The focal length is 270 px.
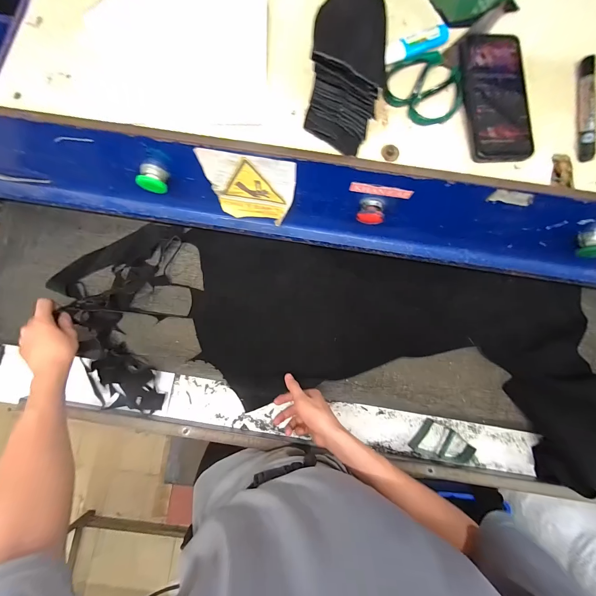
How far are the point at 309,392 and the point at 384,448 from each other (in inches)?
9.04

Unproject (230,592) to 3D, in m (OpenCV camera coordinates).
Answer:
(-0.055, 0.241, 0.223)

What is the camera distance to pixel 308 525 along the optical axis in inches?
11.82

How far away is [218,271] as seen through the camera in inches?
22.27

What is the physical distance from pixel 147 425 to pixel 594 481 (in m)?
0.833

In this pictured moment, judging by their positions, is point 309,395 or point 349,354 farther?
point 349,354

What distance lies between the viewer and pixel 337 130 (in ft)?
1.061

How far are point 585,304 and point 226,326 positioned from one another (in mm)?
786

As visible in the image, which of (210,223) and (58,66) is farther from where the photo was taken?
(210,223)

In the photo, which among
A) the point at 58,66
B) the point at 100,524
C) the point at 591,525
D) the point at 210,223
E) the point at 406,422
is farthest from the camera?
the point at 100,524

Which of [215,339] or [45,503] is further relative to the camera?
[215,339]

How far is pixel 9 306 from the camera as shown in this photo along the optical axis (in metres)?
0.593

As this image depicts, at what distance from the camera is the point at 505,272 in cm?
50.9

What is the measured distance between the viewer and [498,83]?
326 millimetres

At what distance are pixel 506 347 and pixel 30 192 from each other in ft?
3.324

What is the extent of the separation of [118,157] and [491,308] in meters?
0.753

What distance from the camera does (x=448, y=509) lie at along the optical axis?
1.234 feet

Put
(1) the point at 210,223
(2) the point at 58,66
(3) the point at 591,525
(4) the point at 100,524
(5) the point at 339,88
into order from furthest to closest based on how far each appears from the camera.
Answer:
(4) the point at 100,524 > (3) the point at 591,525 > (1) the point at 210,223 > (2) the point at 58,66 > (5) the point at 339,88

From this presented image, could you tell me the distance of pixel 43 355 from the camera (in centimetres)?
43.6

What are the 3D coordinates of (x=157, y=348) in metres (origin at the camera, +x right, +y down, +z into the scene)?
(-0.296, 0.106, 0.574)

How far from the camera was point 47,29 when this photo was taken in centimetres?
35.6

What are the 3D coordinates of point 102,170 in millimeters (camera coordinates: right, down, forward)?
(-306, -199, 427)

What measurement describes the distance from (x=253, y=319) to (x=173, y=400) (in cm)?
24.5
